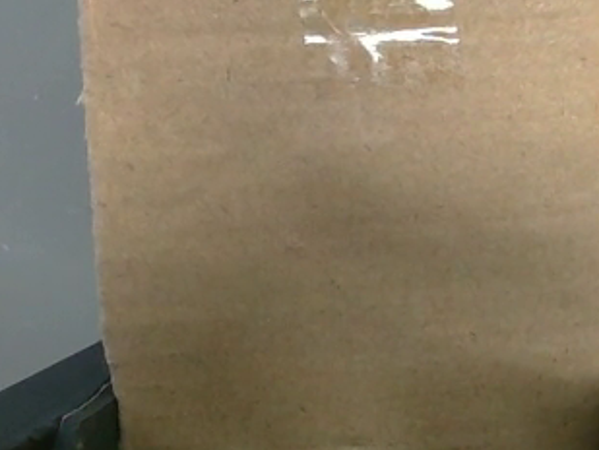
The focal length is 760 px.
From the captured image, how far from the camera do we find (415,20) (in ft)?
0.279

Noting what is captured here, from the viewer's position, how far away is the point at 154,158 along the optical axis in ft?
0.288

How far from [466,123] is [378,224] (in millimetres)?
16

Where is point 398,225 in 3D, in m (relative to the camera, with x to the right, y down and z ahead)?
(0.012, 0.000, 0.088)

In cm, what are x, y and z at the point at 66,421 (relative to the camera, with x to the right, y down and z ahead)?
(-2.4, 2.0, 8.2)

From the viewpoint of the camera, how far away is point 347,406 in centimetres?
9.1

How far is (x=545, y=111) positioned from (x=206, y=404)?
5.3 centimetres

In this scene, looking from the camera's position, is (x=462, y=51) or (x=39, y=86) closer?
(x=462, y=51)

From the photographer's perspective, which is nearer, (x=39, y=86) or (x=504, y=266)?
(x=504, y=266)

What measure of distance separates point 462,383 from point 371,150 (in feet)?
0.098

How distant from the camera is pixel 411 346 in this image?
0.090 metres

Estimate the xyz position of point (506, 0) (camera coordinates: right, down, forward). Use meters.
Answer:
(0.024, -0.026, 0.085)

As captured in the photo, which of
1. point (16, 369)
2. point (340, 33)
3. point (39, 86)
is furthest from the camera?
point (16, 369)

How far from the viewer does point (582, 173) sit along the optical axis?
0.088 metres

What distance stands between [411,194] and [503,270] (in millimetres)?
14

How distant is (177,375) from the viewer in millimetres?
91

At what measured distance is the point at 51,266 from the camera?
1.292ft

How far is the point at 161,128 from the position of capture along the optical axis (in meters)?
0.087

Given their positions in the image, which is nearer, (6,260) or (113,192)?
(113,192)

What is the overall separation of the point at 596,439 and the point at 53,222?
13.34 inches

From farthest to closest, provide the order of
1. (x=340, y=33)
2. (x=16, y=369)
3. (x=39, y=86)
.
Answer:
1. (x=16, y=369)
2. (x=39, y=86)
3. (x=340, y=33)

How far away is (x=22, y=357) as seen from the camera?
1.333 ft

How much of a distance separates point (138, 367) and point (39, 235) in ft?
1.054
